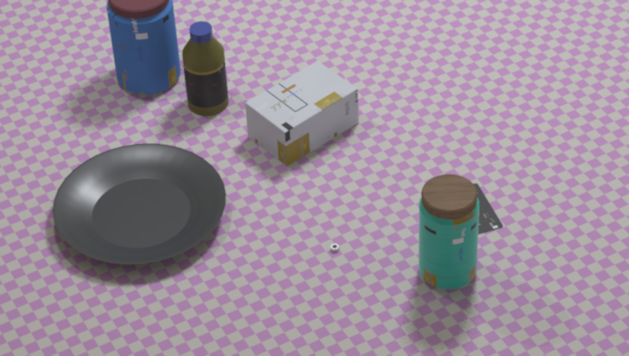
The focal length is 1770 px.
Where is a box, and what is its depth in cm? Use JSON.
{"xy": [302, 113], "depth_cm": 229.7}
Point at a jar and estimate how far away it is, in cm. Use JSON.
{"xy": [448, 231], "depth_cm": 206.9}
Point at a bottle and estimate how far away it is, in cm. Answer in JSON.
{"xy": [205, 71], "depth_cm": 233.8}
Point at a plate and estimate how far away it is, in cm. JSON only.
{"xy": [139, 203], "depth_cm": 226.7}
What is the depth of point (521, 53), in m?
2.463
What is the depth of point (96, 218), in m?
2.250
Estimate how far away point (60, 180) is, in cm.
230.9
